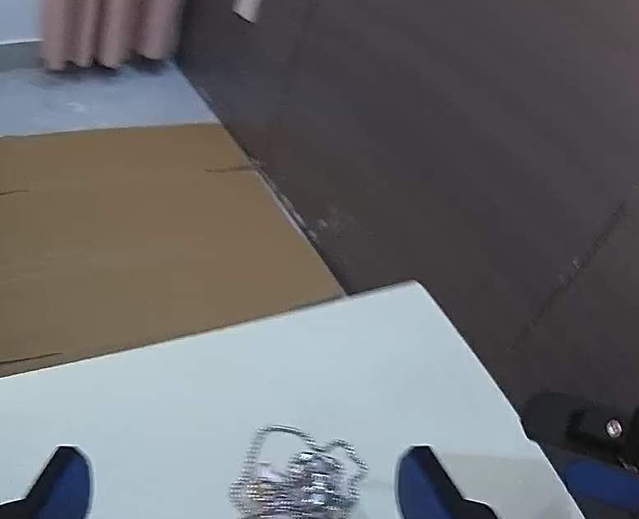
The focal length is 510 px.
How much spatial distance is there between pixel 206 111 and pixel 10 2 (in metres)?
0.727

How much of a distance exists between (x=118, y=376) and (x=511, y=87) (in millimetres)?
648

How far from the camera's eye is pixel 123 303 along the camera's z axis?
82.8 centimetres

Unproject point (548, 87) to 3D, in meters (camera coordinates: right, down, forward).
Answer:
(0.318, -0.239, 0.617)

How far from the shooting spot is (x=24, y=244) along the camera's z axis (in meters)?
0.846

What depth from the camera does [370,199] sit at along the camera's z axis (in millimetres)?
943

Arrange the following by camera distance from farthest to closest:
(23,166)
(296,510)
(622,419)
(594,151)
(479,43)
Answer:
(23,166)
(479,43)
(594,151)
(296,510)
(622,419)

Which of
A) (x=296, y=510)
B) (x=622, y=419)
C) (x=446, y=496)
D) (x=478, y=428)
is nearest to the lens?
(x=446, y=496)

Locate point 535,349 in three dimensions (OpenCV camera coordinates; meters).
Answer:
(0.318, 0.121, 0.682)

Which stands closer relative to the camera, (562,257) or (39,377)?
(39,377)

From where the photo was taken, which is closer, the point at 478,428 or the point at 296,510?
the point at 296,510

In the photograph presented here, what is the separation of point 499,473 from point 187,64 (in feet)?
5.116

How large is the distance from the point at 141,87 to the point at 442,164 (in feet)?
3.449

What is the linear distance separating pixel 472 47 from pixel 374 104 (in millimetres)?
238

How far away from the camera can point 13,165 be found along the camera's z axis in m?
0.998

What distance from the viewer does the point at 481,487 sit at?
0.889 feet

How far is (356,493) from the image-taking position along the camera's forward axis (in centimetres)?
24.4

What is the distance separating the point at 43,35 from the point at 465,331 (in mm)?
1368

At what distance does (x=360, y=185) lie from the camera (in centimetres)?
96.2

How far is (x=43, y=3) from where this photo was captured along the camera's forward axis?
46.13 inches

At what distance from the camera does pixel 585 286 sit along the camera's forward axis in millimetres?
609

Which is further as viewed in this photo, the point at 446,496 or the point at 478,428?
the point at 478,428

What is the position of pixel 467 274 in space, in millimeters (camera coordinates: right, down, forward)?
(234, 19, 777)
